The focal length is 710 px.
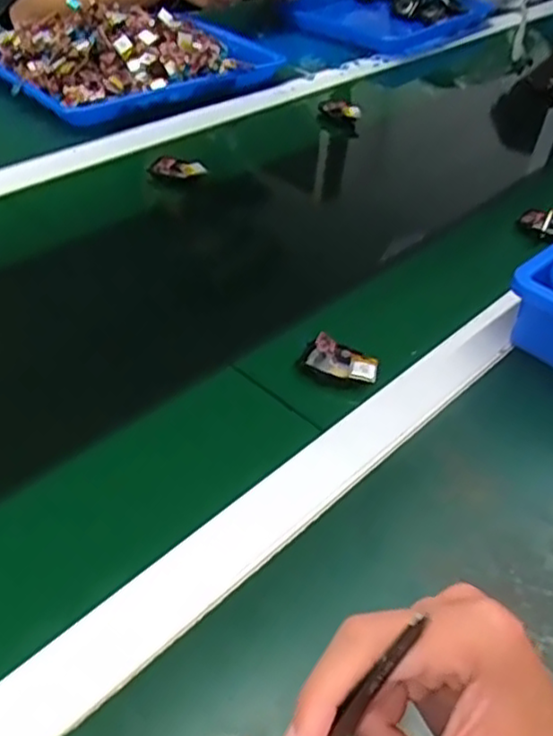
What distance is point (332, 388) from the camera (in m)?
0.510

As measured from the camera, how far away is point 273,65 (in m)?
0.930

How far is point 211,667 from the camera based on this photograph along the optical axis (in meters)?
0.342

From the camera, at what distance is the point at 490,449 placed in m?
0.481

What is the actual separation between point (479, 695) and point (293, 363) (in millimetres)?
313

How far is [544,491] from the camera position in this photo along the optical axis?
46.4 centimetres

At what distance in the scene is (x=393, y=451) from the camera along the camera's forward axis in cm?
46.2

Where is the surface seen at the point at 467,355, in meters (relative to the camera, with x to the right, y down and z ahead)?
(0.148, -0.010, 0.547)

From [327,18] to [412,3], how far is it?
0.200m

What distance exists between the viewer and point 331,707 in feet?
0.753

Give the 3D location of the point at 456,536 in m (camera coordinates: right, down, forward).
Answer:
(0.109, 0.102, 0.422)

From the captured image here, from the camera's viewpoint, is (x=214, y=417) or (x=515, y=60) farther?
(x=515, y=60)

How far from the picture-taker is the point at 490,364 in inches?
21.25

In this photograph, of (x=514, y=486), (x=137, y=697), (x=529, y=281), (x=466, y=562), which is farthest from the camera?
(x=529, y=281)

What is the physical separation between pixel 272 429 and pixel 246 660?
168 mm

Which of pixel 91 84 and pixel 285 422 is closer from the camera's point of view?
pixel 285 422

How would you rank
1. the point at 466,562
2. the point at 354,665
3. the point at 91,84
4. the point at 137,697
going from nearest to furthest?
the point at 354,665, the point at 137,697, the point at 466,562, the point at 91,84

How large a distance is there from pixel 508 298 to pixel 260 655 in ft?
1.145

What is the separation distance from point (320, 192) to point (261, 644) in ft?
7.307

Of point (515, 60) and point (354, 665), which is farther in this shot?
point (515, 60)

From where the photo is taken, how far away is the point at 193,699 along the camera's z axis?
0.330m

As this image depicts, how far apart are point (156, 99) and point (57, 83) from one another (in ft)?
0.355

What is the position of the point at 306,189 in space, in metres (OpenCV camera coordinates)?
(0.105, -0.611, 2.450)
